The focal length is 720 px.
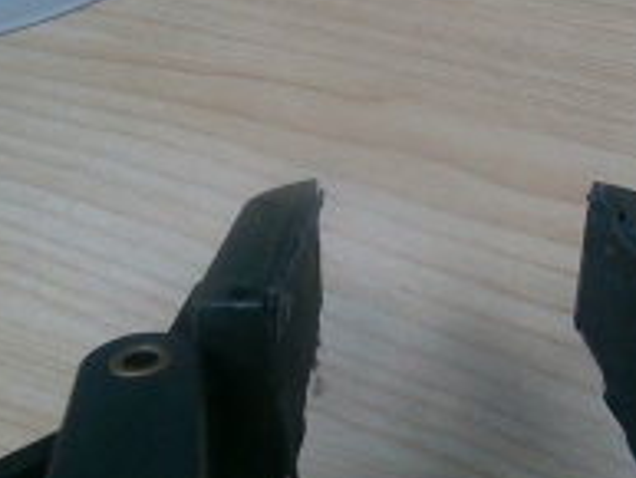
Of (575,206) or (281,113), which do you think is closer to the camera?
(575,206)

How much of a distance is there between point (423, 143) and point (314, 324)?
0.09 metres

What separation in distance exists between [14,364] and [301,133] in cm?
8.2

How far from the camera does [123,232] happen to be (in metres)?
0.17

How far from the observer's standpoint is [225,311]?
0.245ft

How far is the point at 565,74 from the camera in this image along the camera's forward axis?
18.5 centimetres

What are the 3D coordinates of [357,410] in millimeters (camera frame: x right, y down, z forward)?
(8, 32, 136)

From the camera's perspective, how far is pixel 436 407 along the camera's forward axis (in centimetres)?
13.5

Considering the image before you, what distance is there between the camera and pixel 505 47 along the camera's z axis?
0.19 meters

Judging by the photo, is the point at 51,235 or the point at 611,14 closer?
the point at 51,235

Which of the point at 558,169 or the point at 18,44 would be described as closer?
the point at 558,169

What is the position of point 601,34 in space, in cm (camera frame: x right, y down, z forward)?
(8.0, -5.8, 19.4)

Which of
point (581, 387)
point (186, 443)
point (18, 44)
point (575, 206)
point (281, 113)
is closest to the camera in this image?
point (186, 443)

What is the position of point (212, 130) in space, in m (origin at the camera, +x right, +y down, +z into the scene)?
(-0.026, -0.028, 0.183)

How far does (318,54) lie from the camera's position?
197mm

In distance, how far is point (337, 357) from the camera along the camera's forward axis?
0.14 m

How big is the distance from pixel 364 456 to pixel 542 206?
70 millimetres

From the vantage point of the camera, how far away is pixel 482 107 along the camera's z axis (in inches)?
7.11

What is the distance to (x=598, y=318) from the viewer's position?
0.301ft

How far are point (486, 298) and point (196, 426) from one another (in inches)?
3.79

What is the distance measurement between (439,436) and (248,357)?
2.66 inches

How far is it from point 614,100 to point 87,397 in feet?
0.51

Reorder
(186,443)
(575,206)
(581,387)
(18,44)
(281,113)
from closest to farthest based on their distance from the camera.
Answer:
(186,443) < (581,387) < (575,206) < (281,113) < (18,44)
